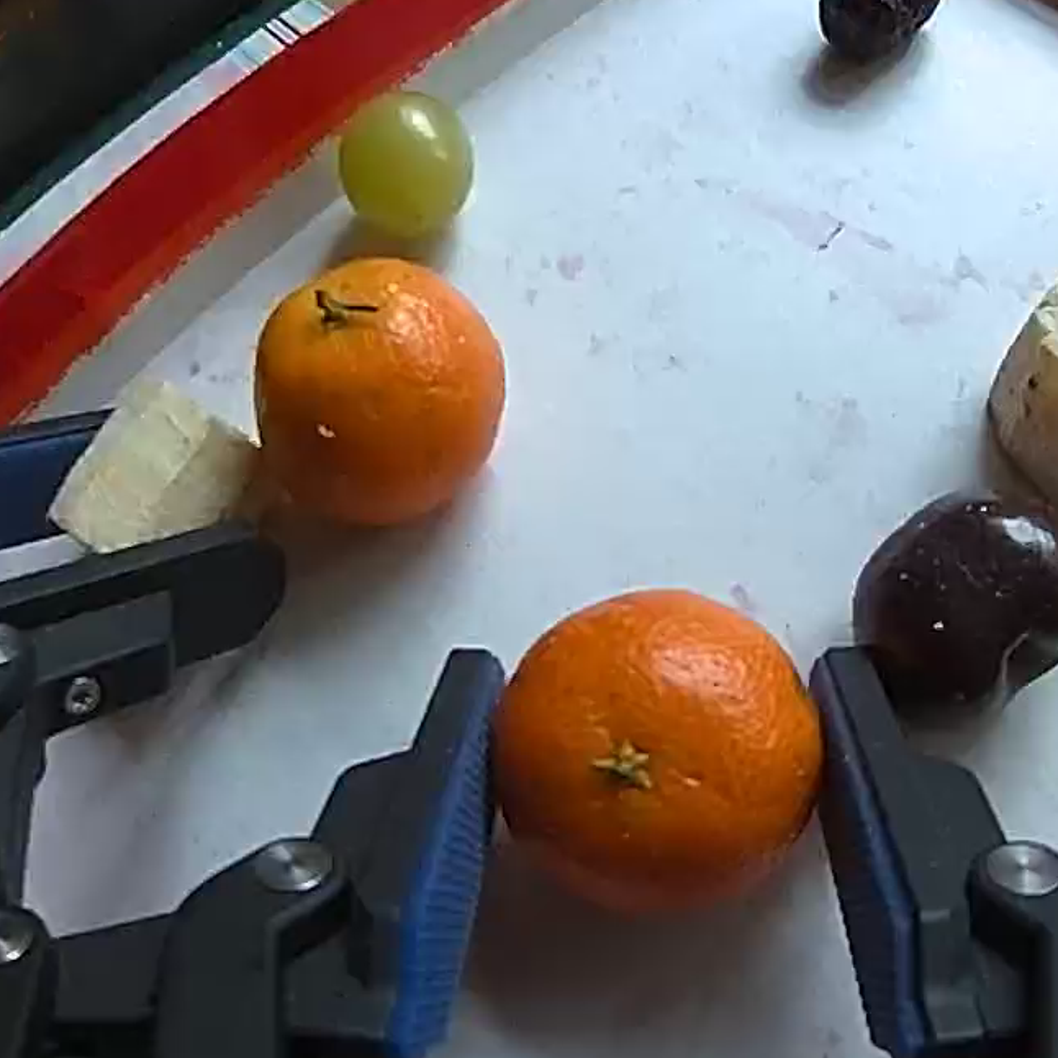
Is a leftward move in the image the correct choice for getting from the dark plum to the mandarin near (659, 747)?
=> Yes
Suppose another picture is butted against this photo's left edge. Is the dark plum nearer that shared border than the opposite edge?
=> No
